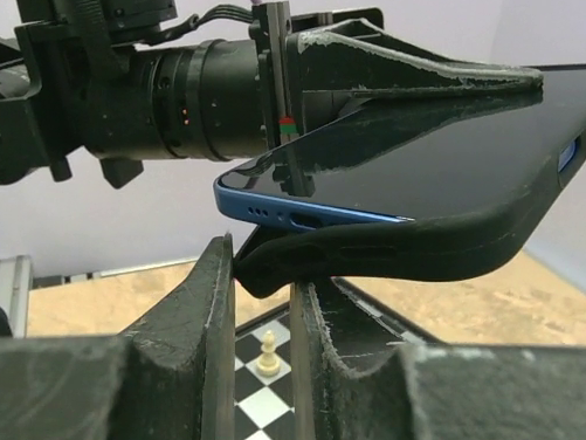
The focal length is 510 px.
Question: The gripper needs to line up with the black phone case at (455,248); what side-to-side move does that take?
Answer: 3.4 centimeters to the right

Question: Report the depth value at the black phone case.
Answer: about 8.7 centimeters

